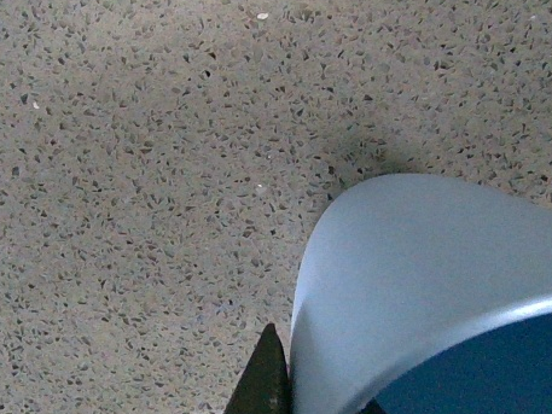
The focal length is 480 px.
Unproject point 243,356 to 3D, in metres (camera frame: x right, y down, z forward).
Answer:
(-0.012, 0.056, 0.176)

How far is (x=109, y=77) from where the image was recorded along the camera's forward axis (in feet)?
0.55

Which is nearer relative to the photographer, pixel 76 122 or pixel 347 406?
pixel 347 406

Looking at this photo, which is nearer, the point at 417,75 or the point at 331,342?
the point at 331,342

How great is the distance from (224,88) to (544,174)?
113mm

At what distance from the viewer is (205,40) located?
6.62 inches

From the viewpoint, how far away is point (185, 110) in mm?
169

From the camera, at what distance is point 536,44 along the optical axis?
0.17 meters

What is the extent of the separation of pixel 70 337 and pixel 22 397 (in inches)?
1.30

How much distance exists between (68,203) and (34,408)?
83 millimetres

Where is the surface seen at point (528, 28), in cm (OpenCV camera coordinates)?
(8.2, -5.8, 16.8)

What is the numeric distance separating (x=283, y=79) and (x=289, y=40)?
13 mm

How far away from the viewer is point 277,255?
0.17 metres

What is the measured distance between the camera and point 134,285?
0.569ft

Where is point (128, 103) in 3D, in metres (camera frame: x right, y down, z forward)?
(-0.052, -0.036, 0.168)

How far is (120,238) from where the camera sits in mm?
172

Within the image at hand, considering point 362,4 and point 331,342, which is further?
point 362,4

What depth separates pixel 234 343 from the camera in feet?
0.58

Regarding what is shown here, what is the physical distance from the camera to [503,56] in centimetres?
16.8

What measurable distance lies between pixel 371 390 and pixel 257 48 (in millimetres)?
134

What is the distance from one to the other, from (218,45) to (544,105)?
0.366 feet
